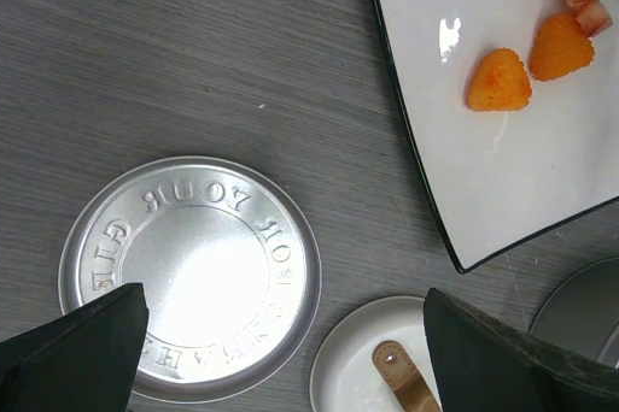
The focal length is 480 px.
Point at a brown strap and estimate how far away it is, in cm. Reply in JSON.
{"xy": [391, 359], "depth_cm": 27.1}
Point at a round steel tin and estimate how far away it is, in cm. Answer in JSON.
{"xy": [220, 246], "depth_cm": 26.4}
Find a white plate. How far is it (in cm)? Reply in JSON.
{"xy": [506, 176], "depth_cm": 27.6}
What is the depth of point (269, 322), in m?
0.28
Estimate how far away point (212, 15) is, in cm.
23.9
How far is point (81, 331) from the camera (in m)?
0.10
